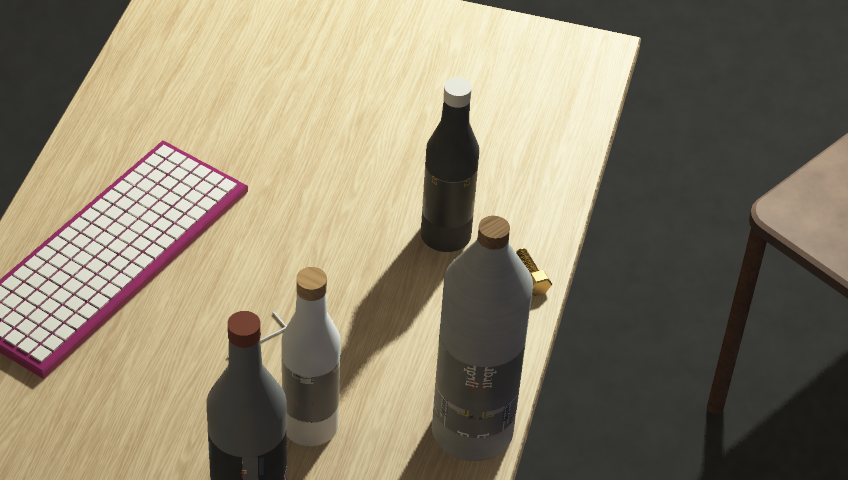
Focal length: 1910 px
distance between the keyboard located at (108, 254) and the point at (449, 210)	0.4 m
depth of the bottle located at (311, 364)	1.9 m
measured distance the bolt located at (538, 275) to the point at (322, 465)	0.3 m
depth of the bolt located at (538, 275)	2.2 m
the keyboard located at (108, 254) z distance from camera	2.2 m
